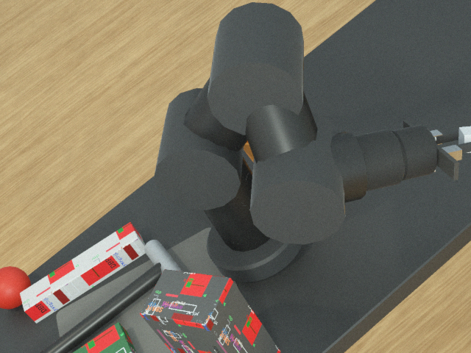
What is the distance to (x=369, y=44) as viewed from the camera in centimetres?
140.4

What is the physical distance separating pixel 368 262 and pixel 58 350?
0.458 m

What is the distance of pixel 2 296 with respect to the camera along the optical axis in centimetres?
126.7

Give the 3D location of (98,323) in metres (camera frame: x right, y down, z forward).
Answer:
(-0.197, 0.211, 1.182)

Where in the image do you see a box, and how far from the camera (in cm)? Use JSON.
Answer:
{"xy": [82, 273], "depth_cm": 124.5}

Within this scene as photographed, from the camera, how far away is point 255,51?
0.897 m

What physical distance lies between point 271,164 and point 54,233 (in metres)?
1.689

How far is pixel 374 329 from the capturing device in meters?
1.787

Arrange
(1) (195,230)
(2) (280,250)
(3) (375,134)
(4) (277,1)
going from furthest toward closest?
(4) (277,1), (1) (195,230), (2) (280,250), (3) (375,134)

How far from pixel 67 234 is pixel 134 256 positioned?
4.102ft

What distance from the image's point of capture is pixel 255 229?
3.643 feet

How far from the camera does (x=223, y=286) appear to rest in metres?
0.932

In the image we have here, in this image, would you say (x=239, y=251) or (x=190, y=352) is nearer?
(x=190, y=352)

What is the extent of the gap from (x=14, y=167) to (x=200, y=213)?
1.721 meters

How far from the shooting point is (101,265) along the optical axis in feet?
4.101

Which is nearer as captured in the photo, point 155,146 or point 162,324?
point 162,324

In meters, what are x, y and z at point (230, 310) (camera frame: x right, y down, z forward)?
(-0.005, 0.154, 0.940)

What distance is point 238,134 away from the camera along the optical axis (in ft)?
3.226
